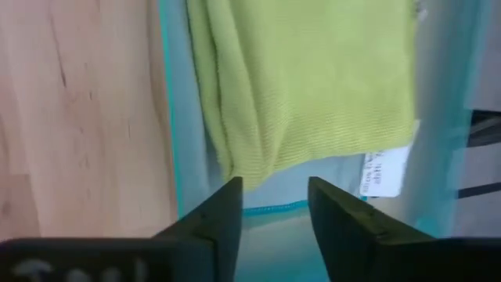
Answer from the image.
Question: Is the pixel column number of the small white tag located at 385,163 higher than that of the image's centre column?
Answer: yes

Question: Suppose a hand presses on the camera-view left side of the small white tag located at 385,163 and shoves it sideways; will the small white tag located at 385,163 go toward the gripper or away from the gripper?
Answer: away from the gripper

